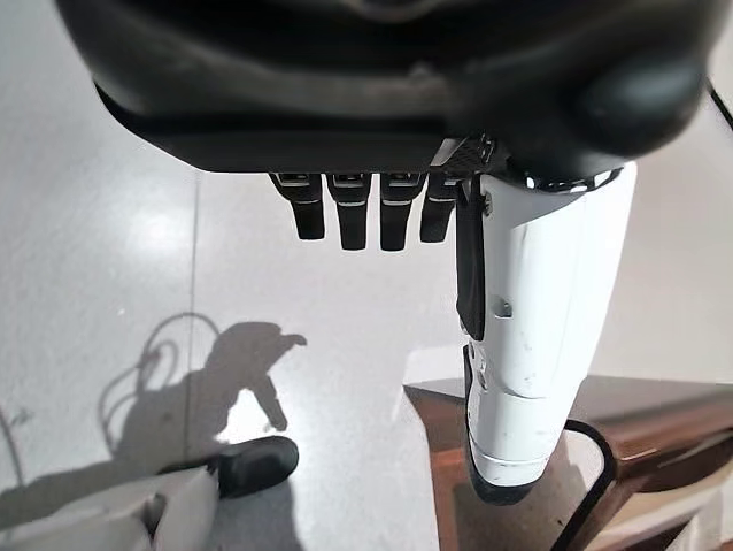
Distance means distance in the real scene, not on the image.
Query: Measure the straight-line distance from the spot at pixel (126, 153) to the spot at pixel (47, 345).
Result: ~11.8 in
Query: Quick one: depth of the spot at pixel (56, 97)?
Result: 23.3 in from the camera.
Query: Please report the distance between the lens and the spot at pixel (102, 192).
Result: Somewhere near 22.0 in.
Query: Tell me the distance from the viewpoint to the spot at pixel (126, 153).
Result: About 23.2 in.
Query: Farther one, the spot at pixel (452, 292) or the spot at pixel (47, 345)?
Result: The spot at pixel (452, 292) is deeper.
